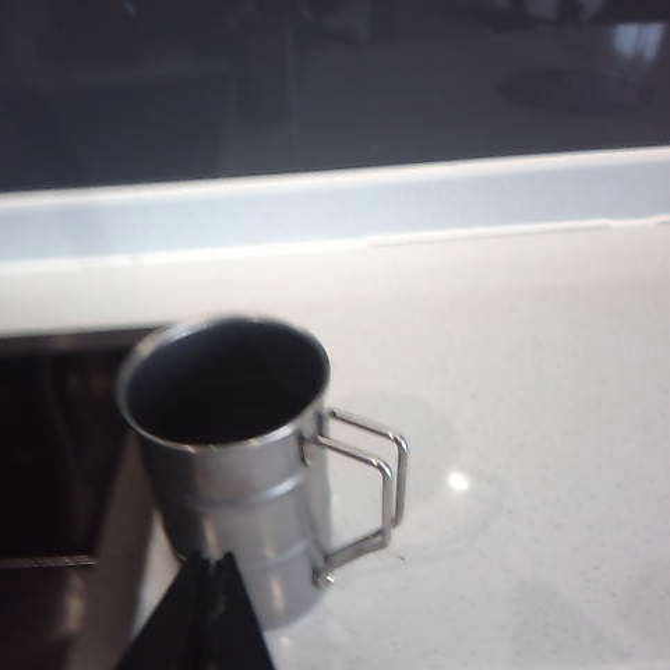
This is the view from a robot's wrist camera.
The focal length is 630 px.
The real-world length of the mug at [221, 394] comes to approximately 13 cm.
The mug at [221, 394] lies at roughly 26 cm from the camera.
